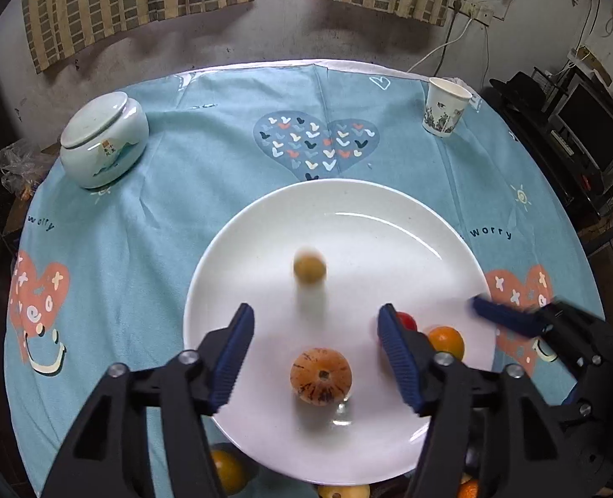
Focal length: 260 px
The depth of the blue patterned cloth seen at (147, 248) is 22.0 centimeters.
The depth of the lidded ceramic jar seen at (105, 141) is 20.9 centimeters.
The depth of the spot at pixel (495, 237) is 26.1 centimeters.
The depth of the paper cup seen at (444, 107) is 29.9 centimeters.
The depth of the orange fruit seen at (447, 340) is 16.6 centimeters.
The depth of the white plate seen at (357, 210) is 24.0 centimeters.
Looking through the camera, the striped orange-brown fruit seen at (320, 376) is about 15.2 centimeters away.
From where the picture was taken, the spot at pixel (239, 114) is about 31.9 centimeters away.
